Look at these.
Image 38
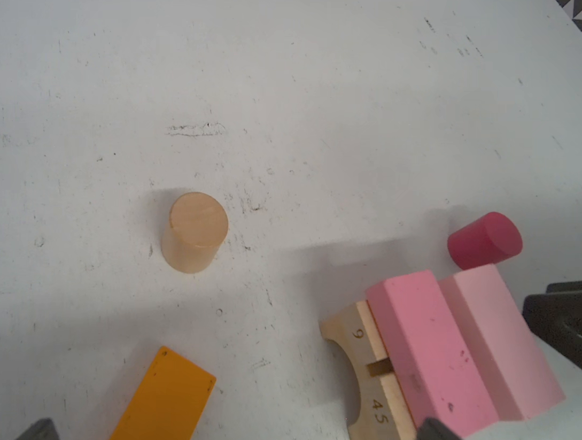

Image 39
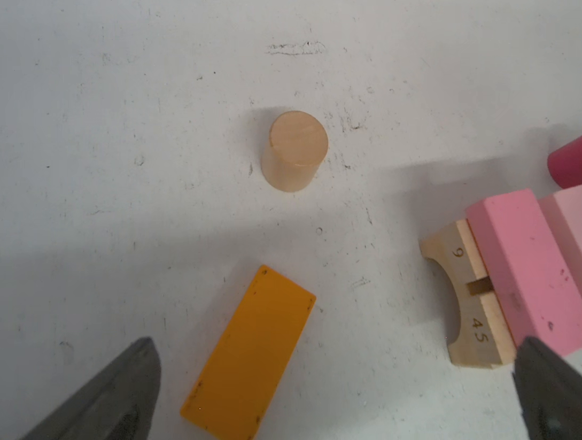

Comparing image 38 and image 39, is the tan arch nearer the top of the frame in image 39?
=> yes
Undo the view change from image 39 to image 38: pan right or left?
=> left
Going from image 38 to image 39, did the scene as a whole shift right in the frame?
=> yes
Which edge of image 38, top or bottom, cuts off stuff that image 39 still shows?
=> bottom
